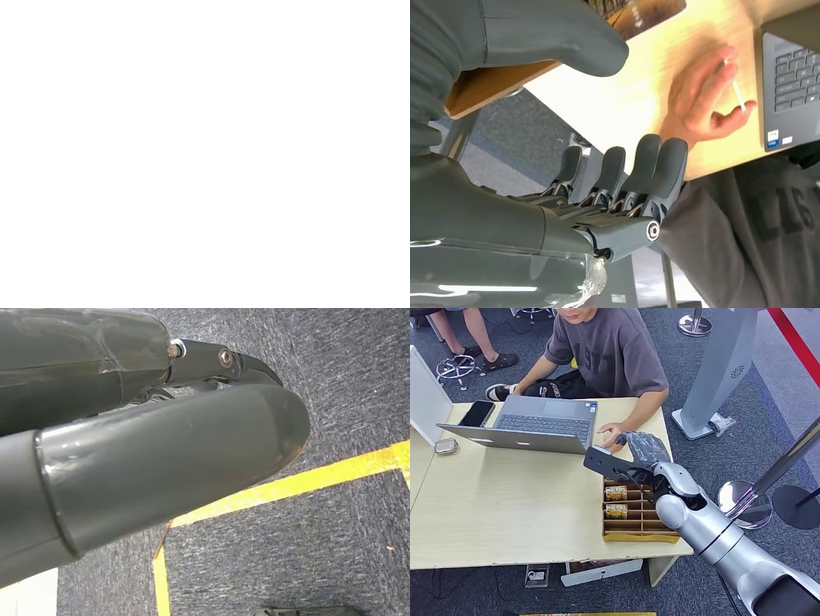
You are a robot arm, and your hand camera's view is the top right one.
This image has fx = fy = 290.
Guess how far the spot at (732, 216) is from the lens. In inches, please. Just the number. 22.5
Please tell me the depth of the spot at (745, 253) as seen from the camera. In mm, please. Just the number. 529
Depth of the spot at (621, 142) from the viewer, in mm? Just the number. 515
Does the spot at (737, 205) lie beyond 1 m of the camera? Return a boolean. False
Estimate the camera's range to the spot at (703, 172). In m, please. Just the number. 0.593
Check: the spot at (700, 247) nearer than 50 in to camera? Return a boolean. True
